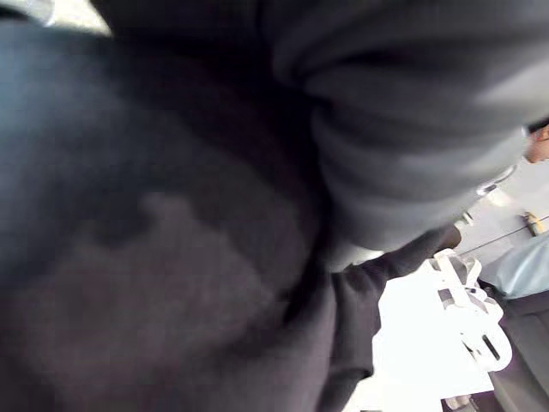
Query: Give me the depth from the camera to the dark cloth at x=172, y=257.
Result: Its depth is about 0.064 m.
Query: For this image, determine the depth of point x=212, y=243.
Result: Roughly 0.067 m.
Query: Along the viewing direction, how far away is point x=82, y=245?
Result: About 0.060 m from the camera.
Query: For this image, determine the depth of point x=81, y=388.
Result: Roughly 0.056 m.
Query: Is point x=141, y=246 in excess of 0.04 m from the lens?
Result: yes
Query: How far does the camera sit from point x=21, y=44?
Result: Somewhere near 0.066 m.
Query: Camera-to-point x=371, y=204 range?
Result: It's roughly 0.066 m from the lens.
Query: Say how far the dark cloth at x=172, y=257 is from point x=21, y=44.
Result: roughly 0.070 m
